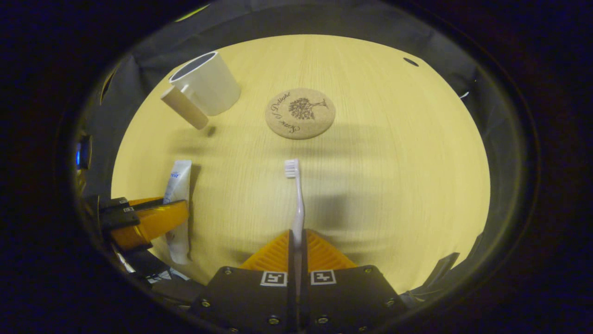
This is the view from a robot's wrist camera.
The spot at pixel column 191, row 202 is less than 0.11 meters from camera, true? No
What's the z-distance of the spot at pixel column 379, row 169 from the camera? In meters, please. ~0.151 meters
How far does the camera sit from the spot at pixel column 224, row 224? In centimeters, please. ~14.8 centimeters
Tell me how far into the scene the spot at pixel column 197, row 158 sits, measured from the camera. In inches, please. ~6.7 inches
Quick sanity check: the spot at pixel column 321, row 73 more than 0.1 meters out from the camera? Yes
